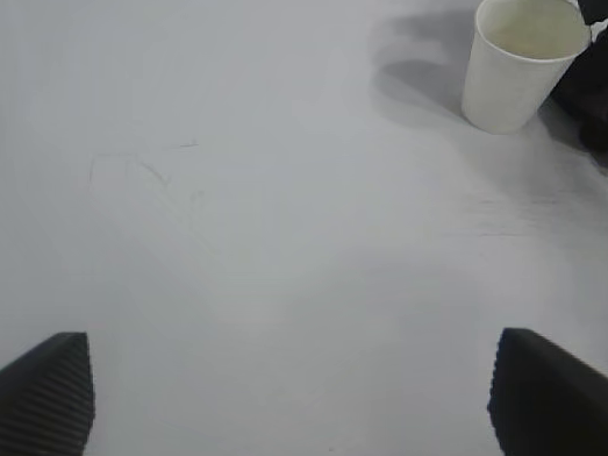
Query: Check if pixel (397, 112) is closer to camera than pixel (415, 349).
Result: no
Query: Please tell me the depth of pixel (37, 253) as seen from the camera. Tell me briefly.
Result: Depth: 38.6 cm.
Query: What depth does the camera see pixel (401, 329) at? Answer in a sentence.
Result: I'd say 36.1 cm.
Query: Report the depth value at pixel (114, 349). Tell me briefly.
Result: 35.1 cm, roughly.
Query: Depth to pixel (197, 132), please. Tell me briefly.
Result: Somewhere near 44.3 cm.
